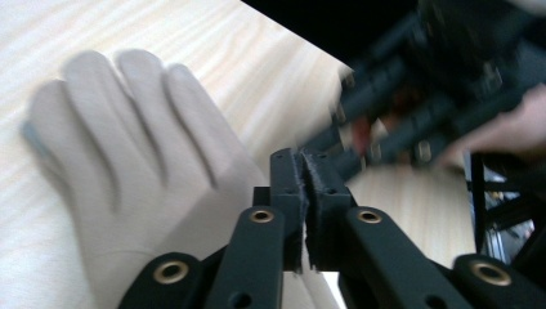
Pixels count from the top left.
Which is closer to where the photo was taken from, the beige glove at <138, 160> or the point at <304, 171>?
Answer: The point at <304, 171>
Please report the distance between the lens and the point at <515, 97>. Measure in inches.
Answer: ~5.0 in
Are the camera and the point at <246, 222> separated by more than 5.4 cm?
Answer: Yes
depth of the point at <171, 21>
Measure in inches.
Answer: ~9.9 in
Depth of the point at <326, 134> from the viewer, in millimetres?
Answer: ~167 mm
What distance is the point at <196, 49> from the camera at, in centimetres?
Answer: ~24.2 cm
